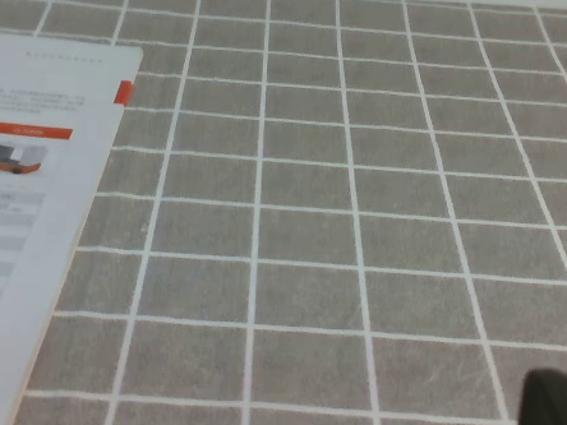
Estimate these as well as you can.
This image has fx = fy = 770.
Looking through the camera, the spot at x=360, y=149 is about 42.0 centimeters away.
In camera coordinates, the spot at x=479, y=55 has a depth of 51.3 centimeters.
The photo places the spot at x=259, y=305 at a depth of 32.5 centimeters.
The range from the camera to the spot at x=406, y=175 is 40.6 centimeters.
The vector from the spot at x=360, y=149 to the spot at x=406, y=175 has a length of 3.0 centimeters.
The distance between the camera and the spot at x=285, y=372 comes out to 30.0 centimeters.
